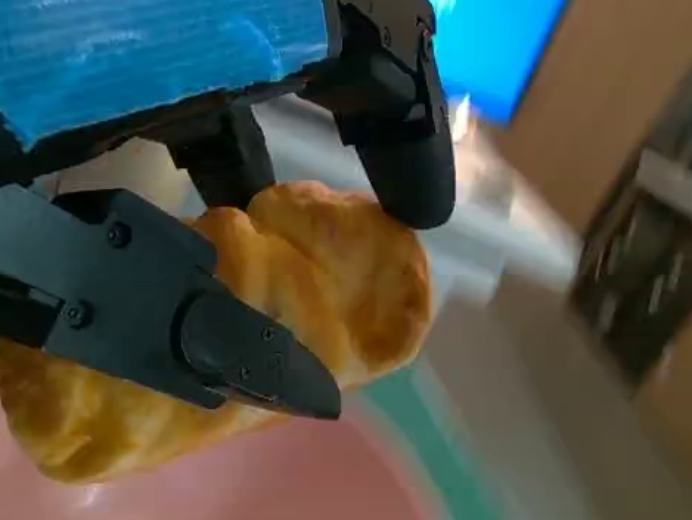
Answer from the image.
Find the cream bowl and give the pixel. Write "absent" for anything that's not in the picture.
absent
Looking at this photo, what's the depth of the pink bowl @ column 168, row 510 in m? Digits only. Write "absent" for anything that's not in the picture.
0.29
